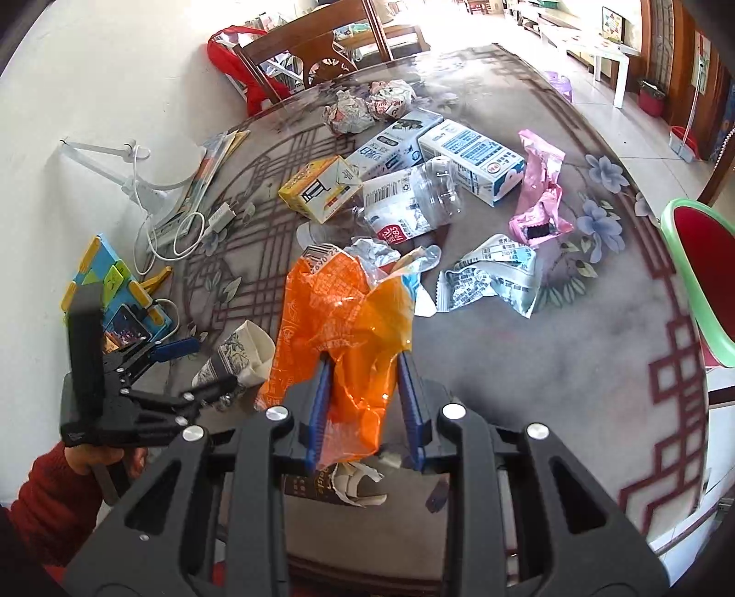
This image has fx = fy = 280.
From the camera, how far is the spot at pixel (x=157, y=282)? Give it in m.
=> The distance between the lens and the spot at pixel (x=157, y=282) is 0.423 m.
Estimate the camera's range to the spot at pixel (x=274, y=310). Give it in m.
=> The camera is separated from the spot at pixel (x=274, y=310) by 0.295 m.
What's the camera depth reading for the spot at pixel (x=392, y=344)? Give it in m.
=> The distance between the camera and the spot at pixel (x=392, y=344) comes out to 0.108 m.
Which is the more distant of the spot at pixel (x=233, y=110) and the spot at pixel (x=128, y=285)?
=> As for the spot at pixel (x=233, y=110) and the spot at pixel (x=128, y=285), the farther away is the spot at pixel (x=233, y=110).
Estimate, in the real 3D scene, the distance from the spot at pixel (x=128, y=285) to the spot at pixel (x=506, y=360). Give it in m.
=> Measured in 3D, the distance from the spot at pixel (x=128, y=285) to the spot at pixel (x=506, y=360) is 0.480 m.
